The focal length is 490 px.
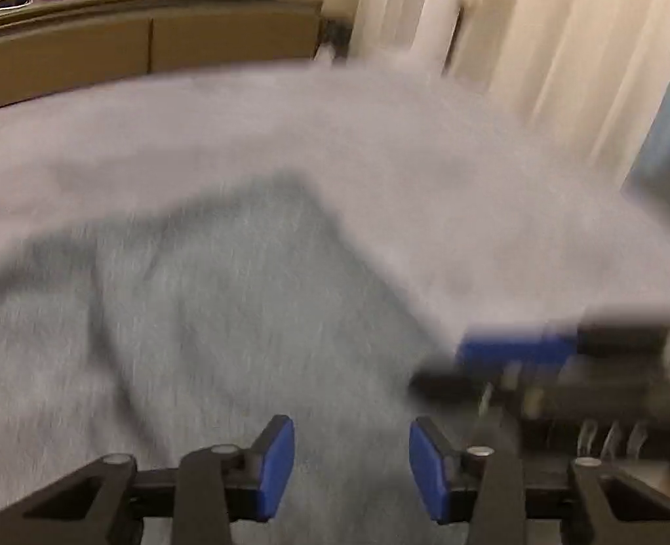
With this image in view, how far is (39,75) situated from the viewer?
3.577ft

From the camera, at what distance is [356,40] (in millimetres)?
1822

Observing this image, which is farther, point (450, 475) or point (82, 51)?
point (82, 51)

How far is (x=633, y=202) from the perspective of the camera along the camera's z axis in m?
0.505

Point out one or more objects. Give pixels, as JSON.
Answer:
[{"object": "grey fleece garment", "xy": [162, 331]}]

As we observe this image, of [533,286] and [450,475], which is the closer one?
[450,475]

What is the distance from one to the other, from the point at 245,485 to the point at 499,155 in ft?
1.615

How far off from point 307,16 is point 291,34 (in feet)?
0.267

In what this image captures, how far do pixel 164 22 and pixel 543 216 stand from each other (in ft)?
4.038

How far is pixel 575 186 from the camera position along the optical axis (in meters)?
0.491

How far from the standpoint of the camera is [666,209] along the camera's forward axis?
85.0cm

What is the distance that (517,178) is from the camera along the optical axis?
1.532 feet

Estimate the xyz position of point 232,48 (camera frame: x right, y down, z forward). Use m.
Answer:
(-0.315, -0.691, 1.367)

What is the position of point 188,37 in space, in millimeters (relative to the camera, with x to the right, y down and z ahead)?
(-429, -696, 1271)

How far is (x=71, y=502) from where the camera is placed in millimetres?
74

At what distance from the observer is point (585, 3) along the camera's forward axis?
4.398 ft

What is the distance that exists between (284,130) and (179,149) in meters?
0.106
